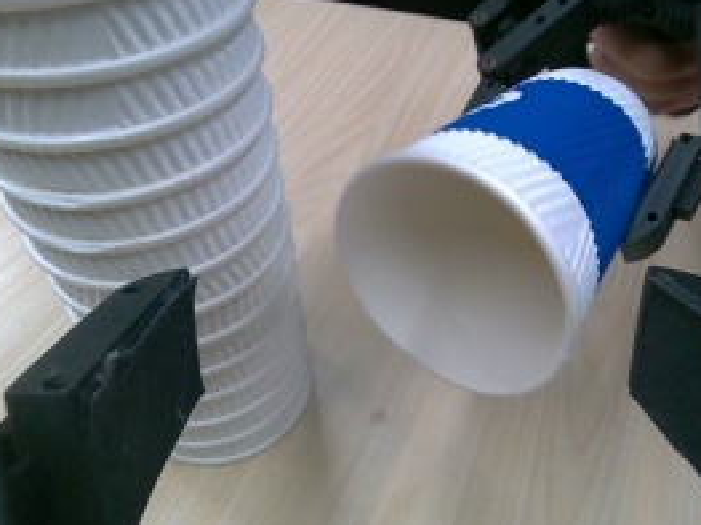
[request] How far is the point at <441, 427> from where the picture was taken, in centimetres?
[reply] 23.8cm
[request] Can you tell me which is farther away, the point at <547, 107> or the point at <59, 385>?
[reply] The point at <547, 107>
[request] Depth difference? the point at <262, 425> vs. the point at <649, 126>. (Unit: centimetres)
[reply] 4.2cm
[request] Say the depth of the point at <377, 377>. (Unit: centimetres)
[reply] 25.6cm
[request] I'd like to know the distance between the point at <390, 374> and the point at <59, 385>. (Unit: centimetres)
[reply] 20.0cm
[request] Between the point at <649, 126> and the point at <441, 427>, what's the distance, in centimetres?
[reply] 13.8cm
